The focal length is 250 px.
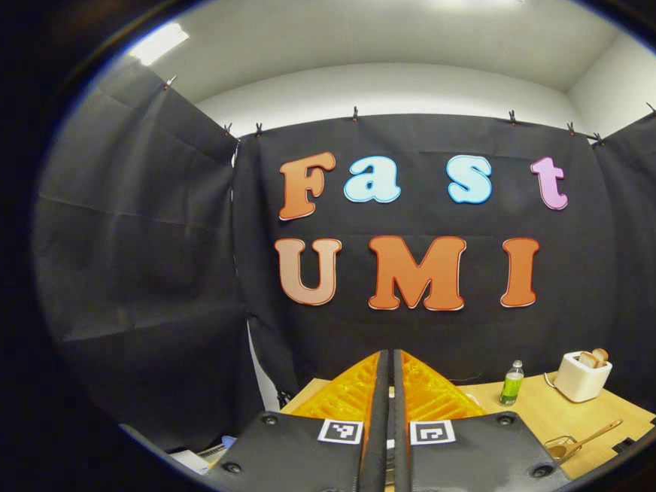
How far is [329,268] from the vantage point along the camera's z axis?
97.5 centimetres

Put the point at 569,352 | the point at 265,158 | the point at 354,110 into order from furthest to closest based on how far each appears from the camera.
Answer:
the point at 265,158
the point at 354,110
the point at 569,352

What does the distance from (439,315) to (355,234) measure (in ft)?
1.60

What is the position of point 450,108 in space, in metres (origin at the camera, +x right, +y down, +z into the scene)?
(0.548, -0.793, 0.900)

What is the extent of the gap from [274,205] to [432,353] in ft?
3.29

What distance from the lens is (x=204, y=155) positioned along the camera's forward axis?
98.3 centimetres

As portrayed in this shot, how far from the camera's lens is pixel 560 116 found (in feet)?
2.25

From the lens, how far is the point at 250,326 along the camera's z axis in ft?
3.75

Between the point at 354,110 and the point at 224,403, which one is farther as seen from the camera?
the point at 354,110

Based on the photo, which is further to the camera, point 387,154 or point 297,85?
point 297,85

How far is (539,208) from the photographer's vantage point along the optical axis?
2.228ft

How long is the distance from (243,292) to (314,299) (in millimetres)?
409

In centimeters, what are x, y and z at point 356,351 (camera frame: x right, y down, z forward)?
(9.8, 49.7, 90.8)

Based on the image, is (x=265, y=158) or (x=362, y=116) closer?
(x=362, y=116)

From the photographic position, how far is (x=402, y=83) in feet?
3.31

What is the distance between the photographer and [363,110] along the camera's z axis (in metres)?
1.05

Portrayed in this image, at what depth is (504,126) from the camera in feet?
2.50

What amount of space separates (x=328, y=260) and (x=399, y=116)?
0.82m

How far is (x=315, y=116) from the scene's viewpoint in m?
1.13

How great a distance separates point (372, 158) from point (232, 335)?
110.4 centimetres

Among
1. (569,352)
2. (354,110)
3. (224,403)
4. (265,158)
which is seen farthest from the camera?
(265,158)

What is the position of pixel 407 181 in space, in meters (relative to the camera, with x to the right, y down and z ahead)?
(0.309, -0.299, 0.902)

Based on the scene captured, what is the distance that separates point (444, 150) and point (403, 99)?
438mm
